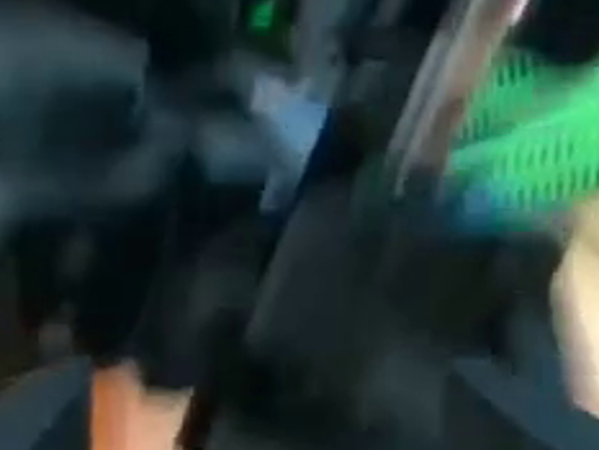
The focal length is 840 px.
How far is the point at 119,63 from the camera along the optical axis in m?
0.15

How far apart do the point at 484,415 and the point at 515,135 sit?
36.1 cm

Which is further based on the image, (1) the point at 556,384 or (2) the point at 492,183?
(2) the point at 492,183

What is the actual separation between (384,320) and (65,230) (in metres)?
0.06

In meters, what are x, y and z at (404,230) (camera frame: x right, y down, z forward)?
(0.016, 0.001, 0.135)

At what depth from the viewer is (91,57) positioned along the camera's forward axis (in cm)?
15.1

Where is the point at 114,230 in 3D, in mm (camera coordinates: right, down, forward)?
(-34, 1, 150)

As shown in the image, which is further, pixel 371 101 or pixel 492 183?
pixel 492 183

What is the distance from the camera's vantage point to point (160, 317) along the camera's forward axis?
0.16 metres

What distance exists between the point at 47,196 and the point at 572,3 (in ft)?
0.33

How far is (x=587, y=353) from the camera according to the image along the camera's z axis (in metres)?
0.38

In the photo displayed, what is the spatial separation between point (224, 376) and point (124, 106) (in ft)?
0.18

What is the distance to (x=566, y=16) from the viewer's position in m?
0.16

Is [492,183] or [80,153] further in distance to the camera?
[492,183]

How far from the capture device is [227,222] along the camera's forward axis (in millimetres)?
159

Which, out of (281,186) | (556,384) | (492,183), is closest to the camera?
(556,384)

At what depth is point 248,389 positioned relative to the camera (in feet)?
0.52

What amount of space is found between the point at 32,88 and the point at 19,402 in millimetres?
72

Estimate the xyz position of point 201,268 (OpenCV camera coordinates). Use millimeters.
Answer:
(-19, 8, 159)

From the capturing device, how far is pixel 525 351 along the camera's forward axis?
0.14 metres

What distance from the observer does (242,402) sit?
15.9cm

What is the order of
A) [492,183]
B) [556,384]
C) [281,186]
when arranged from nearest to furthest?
[556,384]
[281,186]
[492,183]

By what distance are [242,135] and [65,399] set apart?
93 mm
